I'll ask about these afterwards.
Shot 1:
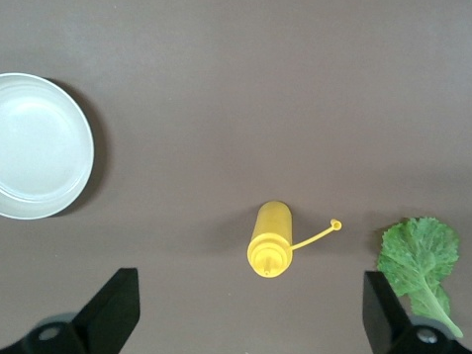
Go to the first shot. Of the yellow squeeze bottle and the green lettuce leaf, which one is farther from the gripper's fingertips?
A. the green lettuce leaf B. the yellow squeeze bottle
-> A
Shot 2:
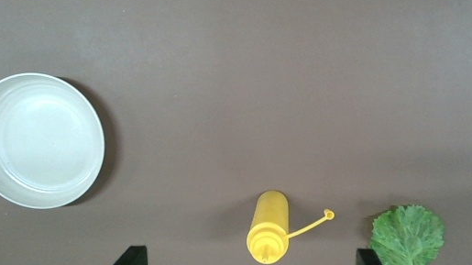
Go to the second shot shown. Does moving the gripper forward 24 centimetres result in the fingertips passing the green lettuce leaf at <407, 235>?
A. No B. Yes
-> A
